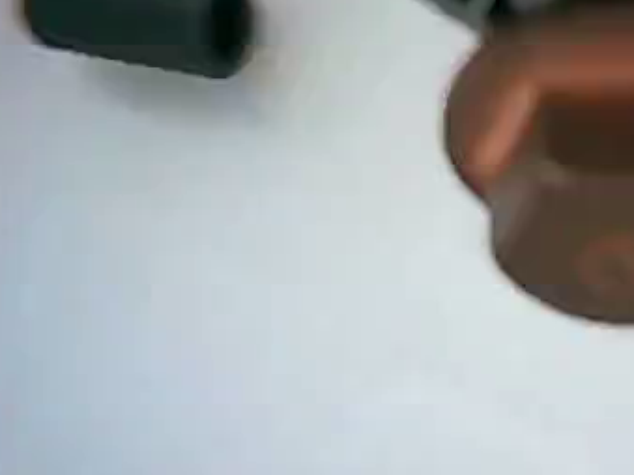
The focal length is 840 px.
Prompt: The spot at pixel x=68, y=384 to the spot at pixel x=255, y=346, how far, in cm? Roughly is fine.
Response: 6

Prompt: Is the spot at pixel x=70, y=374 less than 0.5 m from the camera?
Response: Yep.

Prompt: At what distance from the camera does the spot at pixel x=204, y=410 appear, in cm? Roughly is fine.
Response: 28

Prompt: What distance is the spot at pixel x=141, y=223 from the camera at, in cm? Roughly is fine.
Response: 28

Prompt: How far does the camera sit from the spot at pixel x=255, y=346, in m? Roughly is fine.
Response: 0.28

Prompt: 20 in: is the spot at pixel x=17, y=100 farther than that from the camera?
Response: Nope.

